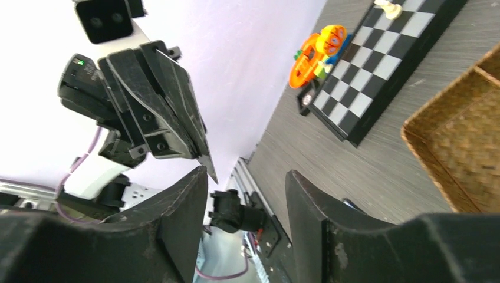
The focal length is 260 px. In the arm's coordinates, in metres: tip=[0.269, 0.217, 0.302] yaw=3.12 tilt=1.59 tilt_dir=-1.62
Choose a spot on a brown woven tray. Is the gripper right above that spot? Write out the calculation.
Brown woven tray: pixel (450, 132)
Spot straight below the gripper: (488, 256)
Error right in the picture ~ 0.039 m, after correcting for the viewing angle (in raw pixels, the point is left of the landing spot)
Error up in the picture ~ 0.143 m
Picture right, in the arm's axes = (cos(yaw), sin(yaw)) = (cos(3.12), sin(3.12)) = (-1.000, 0.022)
Picture up, in the arm's axes = (-sin(yaw), cos(yaw)) = (-0.022, -1.000)
Move = error right * picture right + error up * picture up = 0.039 * (-1.000, 0.022) + 0.143 * (-0.022, -1.000) = (-0.042, -0.142) m
Goal = tip + move = (0.269, 0.217) + (-0.042, -0.142) = (0.227, 0.075) m
Distance to move = sqrt((-0.042)**2 + (-0.142)**2) = 0.148 m
Lined up (within 0.02 m)? 0.148 >= 0.02, so no
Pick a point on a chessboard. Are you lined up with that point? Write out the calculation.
Chessboard: pixel (391, 44)
Spot straight below the gripper: (488, 256)
Error right in the picture ~ 0.051 m, after correcting for the viewing angle (in raw pixels, the point is left of the landing spot)
Error up in the picture ~ 0.314 m
Picture right, in the arm's axes = (cos(yaw), sin(yaw)) = (cos(3.12), sin(3.12)) = (-1.000, 0.022)
Picture up, in the arm's axes = (-sin(yaw), cos(yaw)) = (-0.022, -1.000)
Move = error right * picture right + error up * picture up = 0.051 * (-1.000, 0.022) + 0.314 * (-0.022, -1.000) = (-0.058, -0.313) m
Goal = tip + move = (0.269, 0.217) + (-0.058, -0.313) = (0.211, -0.096) m
Distance to move = sqrt((-0.058)**2 + (-0.313)**2) = 0.318 m
Lined up (within 0.02 m)? 0.318 >= 0.02, so no
